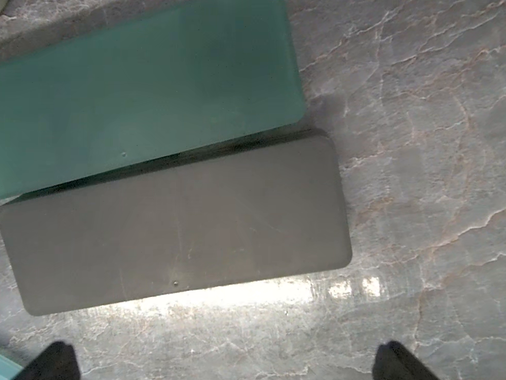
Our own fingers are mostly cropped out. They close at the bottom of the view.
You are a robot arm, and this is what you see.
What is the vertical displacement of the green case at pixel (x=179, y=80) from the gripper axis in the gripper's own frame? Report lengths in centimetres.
up 4.8 cm

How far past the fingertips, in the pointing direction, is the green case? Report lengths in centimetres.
approximately 10.9 cm

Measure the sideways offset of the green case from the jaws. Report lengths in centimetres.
left 2.1 cm

